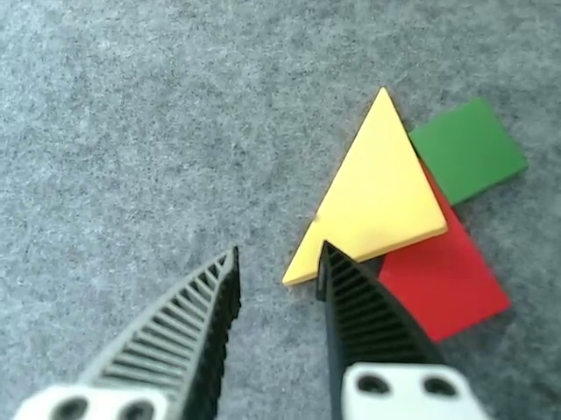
Q: Note to self: check how much farther the spot at (125, 286) is from the camera than the spot at (369, 357). Use m. A rough figure will do. Tell me briefly.
A: 0.09 m.
Q: Note to self: check how much farther the spot at (296, 94) is from the camera than the spot at (459, 269). Use m. A rough figure will do. Tell me briefly.
A: 0.04 m.
Q: Give me the direct distance from the spot at (397, 181) to the spot at (146, 272). Use m. A rough figure will do. Tell me briefly.
A: The distance is about 0.12 m.
Q: What distance separates the spot at (281, 331) from the camera, in m? A rough figure will do. Tell me briefly.
A: The depth is 0.17 m.
Q: is the spot at (146, 272) closer than 0.09 m to the camera
A: No
Q: What's the 3D distance the spot at (125, 286) to the spot at (281, 331), in m? A rough figure will do. Tell me briefly.
A: It's about 0.07 m.
Q: How far is the spot at (397, 181) from where the picture was taken, in m? A rough figure will do. Tell me briefly.
A: Around 0.16 m.
Q: I want to know how far the spot at (459, 269) is from the spot at (369, 357). Use m. A rough figure will do. Tell me briefly.
A: It comes to 0.08 m.
